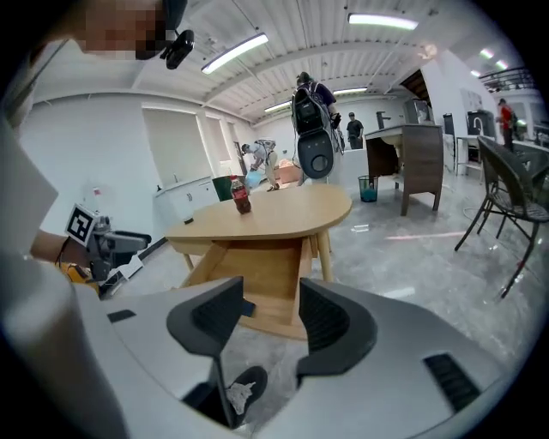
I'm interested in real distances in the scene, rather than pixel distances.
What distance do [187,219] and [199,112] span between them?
368.5cm

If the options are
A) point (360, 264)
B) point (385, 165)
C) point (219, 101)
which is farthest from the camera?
point (219, 101)

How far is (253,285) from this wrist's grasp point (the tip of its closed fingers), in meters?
0.28

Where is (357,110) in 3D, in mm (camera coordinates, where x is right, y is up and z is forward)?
(3182, 4042, 3564)

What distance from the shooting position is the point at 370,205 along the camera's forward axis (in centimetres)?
122.9

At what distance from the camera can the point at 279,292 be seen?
303 millimetres

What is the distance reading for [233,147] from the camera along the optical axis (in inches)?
159.54

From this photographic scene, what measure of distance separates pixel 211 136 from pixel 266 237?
12.742ft

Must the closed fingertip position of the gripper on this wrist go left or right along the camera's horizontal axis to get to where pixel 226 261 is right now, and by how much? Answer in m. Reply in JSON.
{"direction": "left", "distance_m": 0.164}

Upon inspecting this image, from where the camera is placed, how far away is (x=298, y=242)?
42.9 centimetres

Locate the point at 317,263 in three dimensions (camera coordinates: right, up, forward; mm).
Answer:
(279, -295, 762)

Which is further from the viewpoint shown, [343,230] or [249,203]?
[343,230]

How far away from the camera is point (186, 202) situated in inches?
72.06

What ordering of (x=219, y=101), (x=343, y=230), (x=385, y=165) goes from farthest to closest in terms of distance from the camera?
1. (x=219, y=101)
2. (x=385, y=165)
3. (x=343, y=230)

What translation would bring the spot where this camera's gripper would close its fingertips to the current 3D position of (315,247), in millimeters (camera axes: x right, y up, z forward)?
(131, -38, 262)

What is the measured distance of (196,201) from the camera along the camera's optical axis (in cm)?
200.3

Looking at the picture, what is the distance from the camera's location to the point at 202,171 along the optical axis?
2895 mm

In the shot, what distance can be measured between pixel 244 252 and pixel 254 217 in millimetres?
136

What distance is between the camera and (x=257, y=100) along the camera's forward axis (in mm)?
3602

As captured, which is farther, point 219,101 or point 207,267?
point 219,101

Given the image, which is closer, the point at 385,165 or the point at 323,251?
the point at 323,251

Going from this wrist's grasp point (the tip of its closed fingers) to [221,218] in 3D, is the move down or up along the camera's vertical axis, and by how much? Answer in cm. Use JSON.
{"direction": "up", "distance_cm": 4.6}

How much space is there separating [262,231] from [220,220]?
27.2 cm

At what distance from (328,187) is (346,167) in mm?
1667

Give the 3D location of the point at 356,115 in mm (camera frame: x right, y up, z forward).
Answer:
(3154, 3851, 3665)

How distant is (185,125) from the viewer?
2.37 metres

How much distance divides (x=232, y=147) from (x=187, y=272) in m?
4.17
